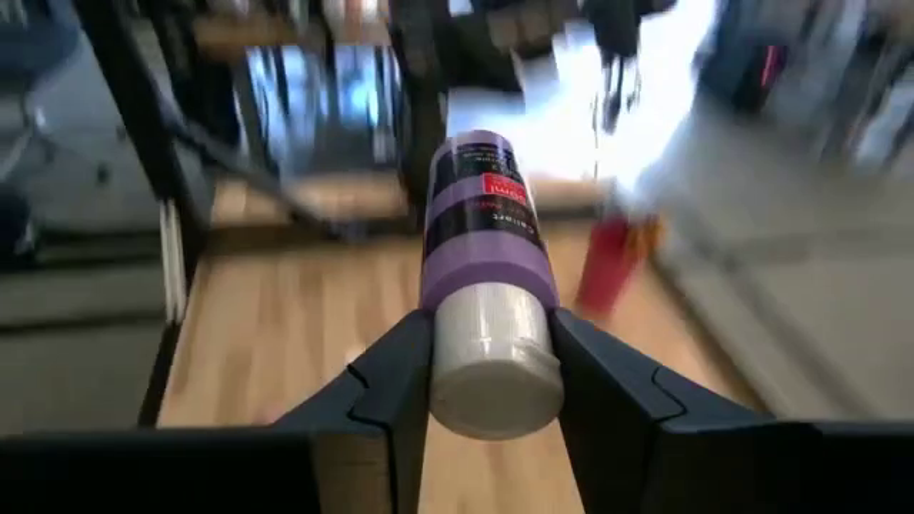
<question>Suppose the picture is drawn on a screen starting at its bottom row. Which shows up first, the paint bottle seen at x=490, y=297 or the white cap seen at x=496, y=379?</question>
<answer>the white cap</answer>
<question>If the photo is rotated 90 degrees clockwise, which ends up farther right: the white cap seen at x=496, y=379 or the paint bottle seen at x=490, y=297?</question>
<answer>the paint bottle</answer>
